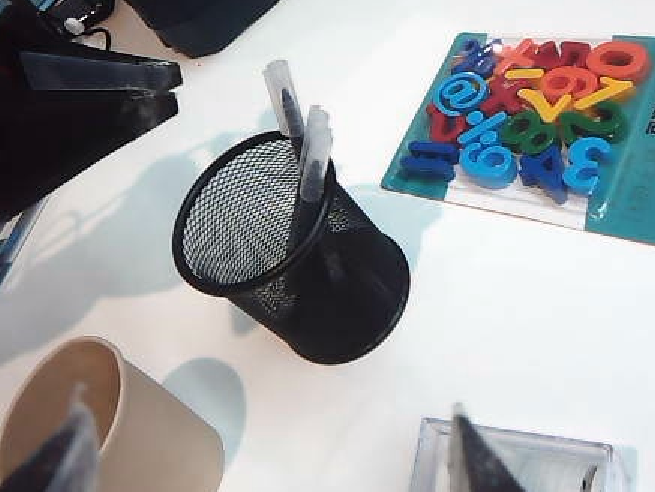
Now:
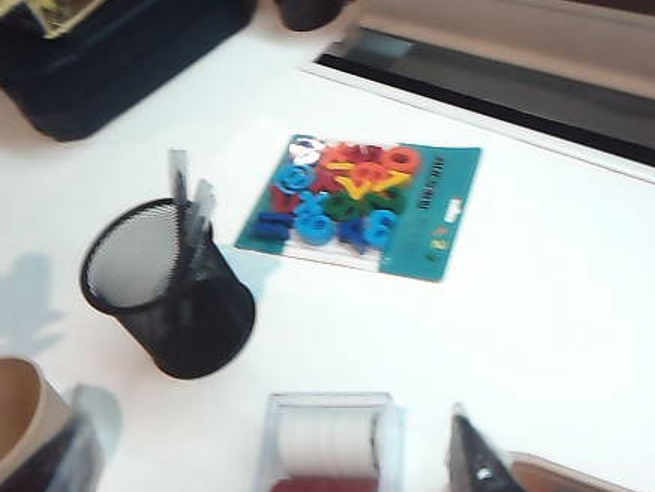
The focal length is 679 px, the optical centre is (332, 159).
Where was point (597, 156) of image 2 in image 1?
out of view
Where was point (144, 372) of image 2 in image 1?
[273, 351]
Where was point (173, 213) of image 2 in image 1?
[284, 151]
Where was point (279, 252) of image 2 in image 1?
[441, 197]
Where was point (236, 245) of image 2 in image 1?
[383, 185]
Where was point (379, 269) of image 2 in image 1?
[588, 226]
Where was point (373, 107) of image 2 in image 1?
out of view
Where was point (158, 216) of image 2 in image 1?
[264, 157]
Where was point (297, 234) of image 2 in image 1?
[464, 173]
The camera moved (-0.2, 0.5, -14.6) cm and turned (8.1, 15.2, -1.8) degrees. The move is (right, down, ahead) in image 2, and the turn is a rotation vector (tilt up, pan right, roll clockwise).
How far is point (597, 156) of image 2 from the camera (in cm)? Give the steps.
Same point in image 1: out of view, so can't triangulate
Estimated depth ≈ 52.4 cm
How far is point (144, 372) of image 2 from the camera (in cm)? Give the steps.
Same point in image 1: (273, 351)
Lens distortion: small
Corrected for the turn = (273, 351) rotated by (-8.1, -15.2, 1.8) degrees = (65, 472)
Parallax in y = 472 - 372 = 100 px
Pixels from centre = 472 - 159 = 313 px
Depth = (focal length * move down - pixels from centre * move ahead) / parallax = (679 * 0.5 - 313 * (-14.6)) / 100 = (339.5 - (-4569.8)) / 100 = 4909.3 / 100 = 49.1 cm
